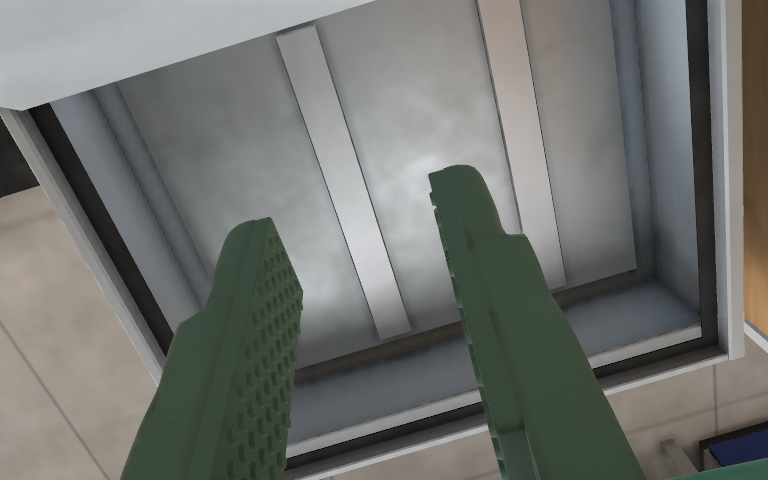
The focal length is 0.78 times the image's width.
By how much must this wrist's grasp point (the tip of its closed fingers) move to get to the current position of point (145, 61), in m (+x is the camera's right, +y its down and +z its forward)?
(-0.130, -0.094, 0.195)

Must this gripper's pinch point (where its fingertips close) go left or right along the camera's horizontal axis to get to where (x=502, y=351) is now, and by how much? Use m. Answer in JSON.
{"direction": "right", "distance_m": 0.021}

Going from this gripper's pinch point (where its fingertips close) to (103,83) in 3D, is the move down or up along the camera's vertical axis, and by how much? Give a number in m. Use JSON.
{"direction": "up", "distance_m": 0.086}

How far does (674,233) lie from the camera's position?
0.569 metres

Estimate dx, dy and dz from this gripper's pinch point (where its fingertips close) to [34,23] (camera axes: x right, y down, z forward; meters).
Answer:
(-0.138, -0.081, 0.100)

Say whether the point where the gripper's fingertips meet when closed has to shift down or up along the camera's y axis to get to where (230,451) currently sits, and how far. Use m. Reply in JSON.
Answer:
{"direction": "down", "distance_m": 0.036}

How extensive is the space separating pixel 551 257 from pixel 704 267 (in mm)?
141

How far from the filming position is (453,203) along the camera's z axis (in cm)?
11.4

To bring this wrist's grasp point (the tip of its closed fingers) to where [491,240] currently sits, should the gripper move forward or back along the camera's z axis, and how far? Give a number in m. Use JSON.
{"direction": "back", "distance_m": 0.047}

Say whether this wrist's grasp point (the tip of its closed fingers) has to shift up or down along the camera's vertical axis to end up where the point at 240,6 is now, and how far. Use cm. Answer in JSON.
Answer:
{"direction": "up", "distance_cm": 10.9}

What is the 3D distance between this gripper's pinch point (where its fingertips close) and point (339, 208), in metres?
0.404

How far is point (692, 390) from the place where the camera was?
1830mm

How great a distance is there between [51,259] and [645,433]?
1771mm

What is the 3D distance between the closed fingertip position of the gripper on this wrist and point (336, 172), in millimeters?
393

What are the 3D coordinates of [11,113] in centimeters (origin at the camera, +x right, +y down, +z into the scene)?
(-22.9, -7.8, 36.9)

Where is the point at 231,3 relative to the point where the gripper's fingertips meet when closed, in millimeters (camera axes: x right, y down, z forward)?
(-68, -107, 145)

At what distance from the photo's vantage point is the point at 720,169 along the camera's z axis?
0.444m

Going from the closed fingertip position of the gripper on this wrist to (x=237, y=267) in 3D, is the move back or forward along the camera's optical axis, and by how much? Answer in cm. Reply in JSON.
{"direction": "back", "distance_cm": 3.1}

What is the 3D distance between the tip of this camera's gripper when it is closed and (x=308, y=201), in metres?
0.410

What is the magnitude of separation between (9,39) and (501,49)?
36.5 centimetres
